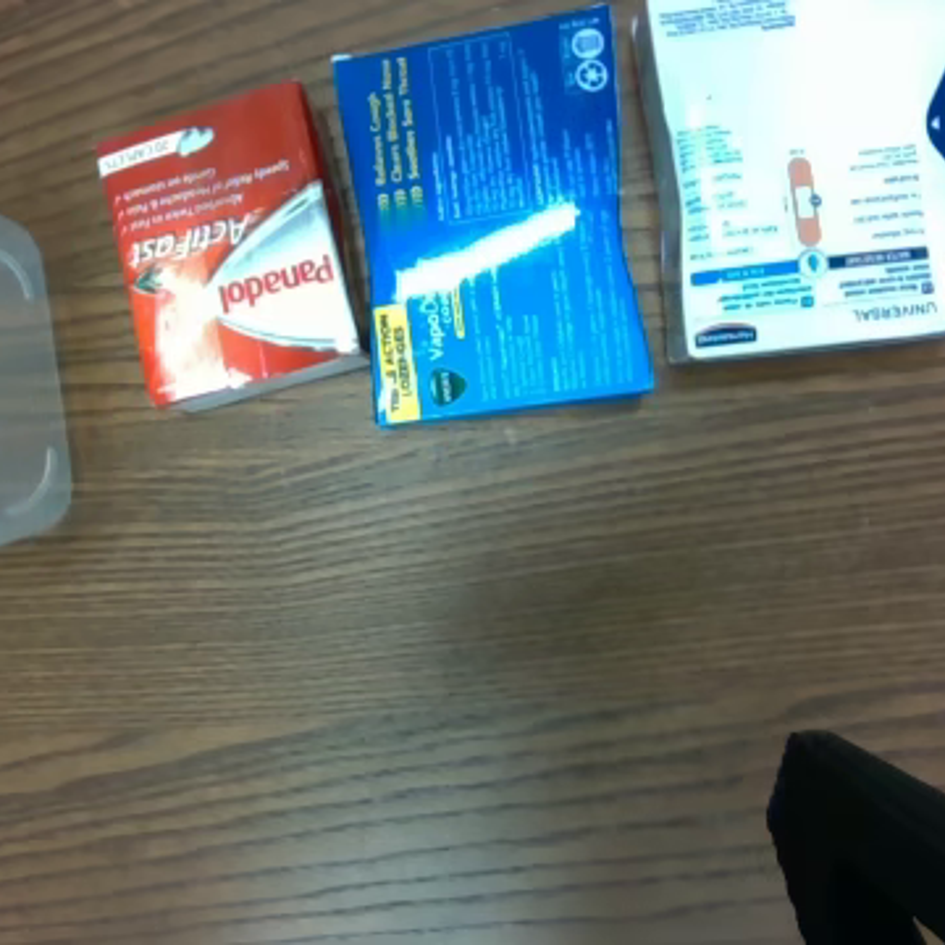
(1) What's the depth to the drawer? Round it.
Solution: I don't see the drawer anywhere in the frame.
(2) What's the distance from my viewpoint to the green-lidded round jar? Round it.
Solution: I'd need a view that shows the green-lidded round jar, and this one doesn't.
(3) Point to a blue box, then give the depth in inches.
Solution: 484,216, 10 inches
